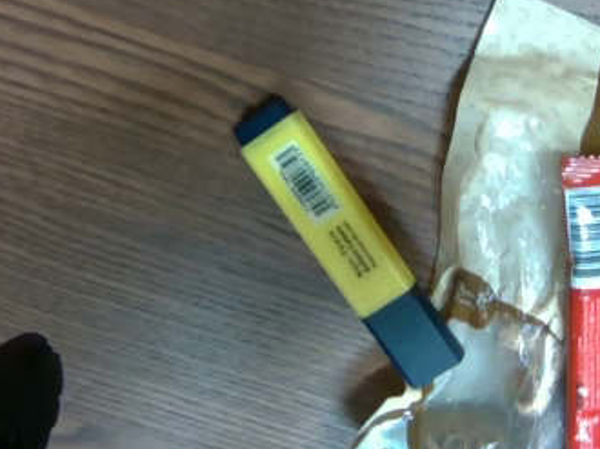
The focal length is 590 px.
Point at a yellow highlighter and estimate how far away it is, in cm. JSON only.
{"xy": [286, 155], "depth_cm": 20.4}
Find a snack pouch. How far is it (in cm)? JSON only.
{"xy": [573, 91], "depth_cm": 20.3}
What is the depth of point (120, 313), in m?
0.232
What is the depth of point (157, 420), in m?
0.242
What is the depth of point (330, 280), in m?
0.231
